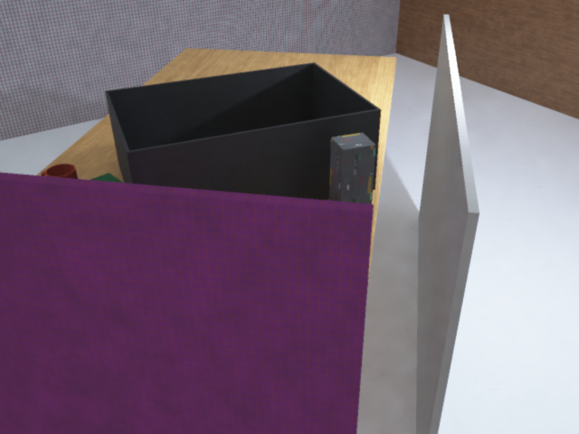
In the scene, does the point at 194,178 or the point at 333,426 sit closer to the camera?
the point at 333,426

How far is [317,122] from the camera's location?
1.348 meters

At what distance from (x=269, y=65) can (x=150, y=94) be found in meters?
0.920

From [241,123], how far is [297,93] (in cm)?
19.0

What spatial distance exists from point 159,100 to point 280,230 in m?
0.960

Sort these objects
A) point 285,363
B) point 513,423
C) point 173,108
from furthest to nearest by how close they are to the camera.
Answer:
point 513,423, point 173,108, point 285,363

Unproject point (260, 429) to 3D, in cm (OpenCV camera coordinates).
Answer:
(-5.0, 35.9, 98.3)

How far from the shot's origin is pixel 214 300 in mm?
845

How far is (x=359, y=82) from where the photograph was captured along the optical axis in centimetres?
220.5

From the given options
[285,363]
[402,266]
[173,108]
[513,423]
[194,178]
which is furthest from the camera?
[402,266]

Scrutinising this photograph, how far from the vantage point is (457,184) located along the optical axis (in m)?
1.299

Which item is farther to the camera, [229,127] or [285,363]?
[229,127]

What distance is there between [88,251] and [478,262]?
2.048 m

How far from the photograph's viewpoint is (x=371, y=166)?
4.252 ft

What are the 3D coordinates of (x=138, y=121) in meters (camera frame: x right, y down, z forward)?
(-0.413, -0.262, 1.598)

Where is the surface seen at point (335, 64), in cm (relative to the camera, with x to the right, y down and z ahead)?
(18.8, -62.6, 239.4)

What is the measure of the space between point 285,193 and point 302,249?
0.656 metres

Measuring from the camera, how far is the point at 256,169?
1.350m

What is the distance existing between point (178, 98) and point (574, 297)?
1759 mm

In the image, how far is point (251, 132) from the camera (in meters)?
1.297

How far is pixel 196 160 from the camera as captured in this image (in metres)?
1.282

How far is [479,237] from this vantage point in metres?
2.717

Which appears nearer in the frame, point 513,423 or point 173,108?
point 173,108
